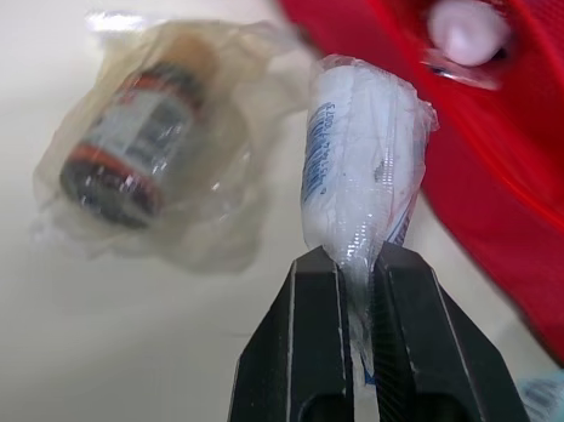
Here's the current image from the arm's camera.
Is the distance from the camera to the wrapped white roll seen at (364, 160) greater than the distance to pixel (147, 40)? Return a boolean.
False
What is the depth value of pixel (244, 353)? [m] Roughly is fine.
0.07 metres
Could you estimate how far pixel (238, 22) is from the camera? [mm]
182 millimetres
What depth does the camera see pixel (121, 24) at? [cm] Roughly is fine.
17 centimetres
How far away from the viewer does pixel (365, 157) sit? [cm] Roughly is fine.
10 centimetres
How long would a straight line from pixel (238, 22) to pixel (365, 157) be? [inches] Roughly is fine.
4 inches
